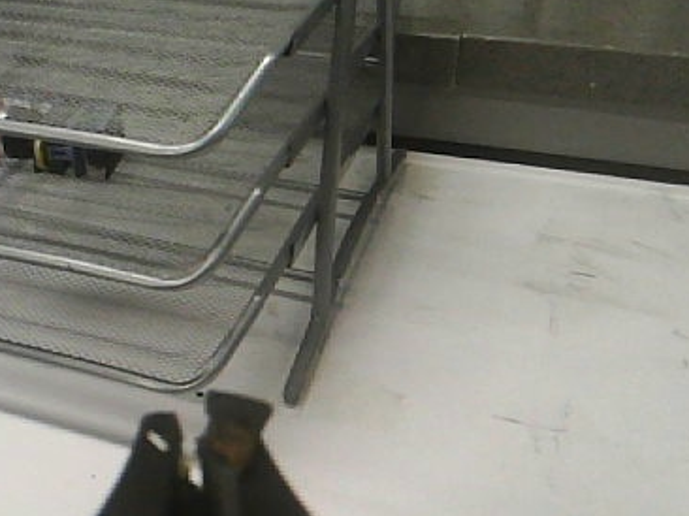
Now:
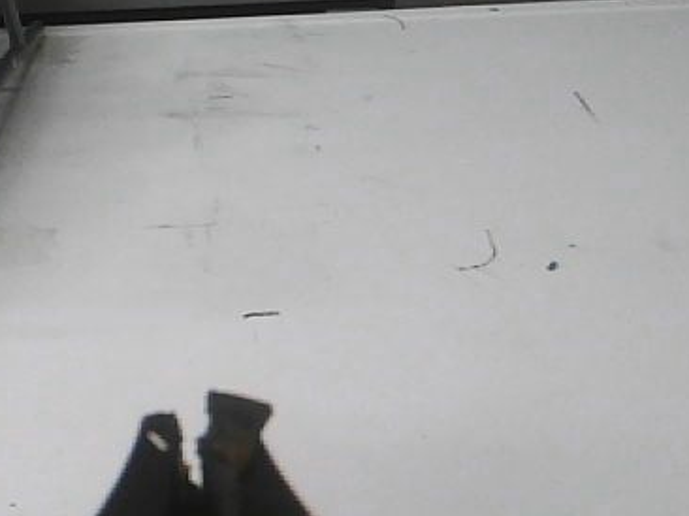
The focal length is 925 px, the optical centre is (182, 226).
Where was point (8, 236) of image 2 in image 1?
[357, 390]
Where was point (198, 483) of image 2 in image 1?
on the gripper
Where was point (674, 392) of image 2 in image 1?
out of view
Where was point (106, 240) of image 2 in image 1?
[451, 420]
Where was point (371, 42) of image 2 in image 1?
out of view
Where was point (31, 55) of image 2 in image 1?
[392, 185]
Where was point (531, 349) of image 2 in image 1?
out of view
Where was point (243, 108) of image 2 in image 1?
[606, 293]
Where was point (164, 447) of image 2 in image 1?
on the gripper
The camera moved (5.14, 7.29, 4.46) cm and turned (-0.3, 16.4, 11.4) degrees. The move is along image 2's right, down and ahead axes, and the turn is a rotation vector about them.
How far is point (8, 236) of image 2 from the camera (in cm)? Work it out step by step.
Match in image 1: (357, 390)
Lens distortion: small
With the camera's turn undone = (357, 390) rotated by (0.3, -16.4, -11.4) degrees = (120, 371)
Parallax in y = 371 - 236 = 135 px
Pixels from centre = 371 - 226 = 145 px
Depth = (focal length * move down - pixels from centre * move ahead) / parallax = (925 * 7.29 - 145 * 4.46) / 135 = (6743.25 - 646.7) / 135 = 6096.55 / 135 = 45.2 cm
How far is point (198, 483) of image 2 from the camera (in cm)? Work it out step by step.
Match in image 1: it moves with the camera, so can't triangulate
Estimated depth ≈ 9.4 cm
